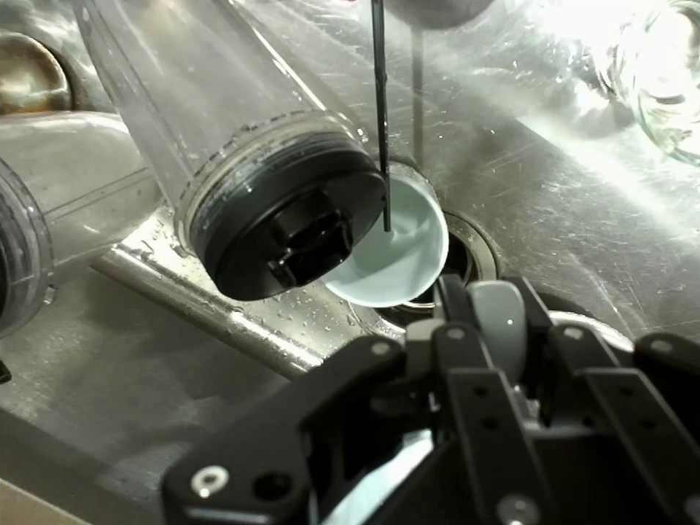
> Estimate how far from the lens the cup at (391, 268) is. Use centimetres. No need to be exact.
about 37 cm
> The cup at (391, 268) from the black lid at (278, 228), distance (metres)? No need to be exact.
about 0.16 m
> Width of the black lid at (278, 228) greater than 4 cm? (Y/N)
Y
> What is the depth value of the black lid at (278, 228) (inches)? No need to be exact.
about 9 in
